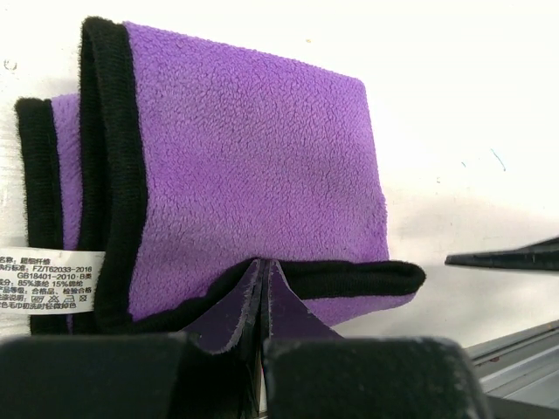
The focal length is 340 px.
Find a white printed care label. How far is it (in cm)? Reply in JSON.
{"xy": [44, 281], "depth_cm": 10.5}
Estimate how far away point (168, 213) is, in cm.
11.3
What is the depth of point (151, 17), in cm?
14.4
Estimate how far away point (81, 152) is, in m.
0.112
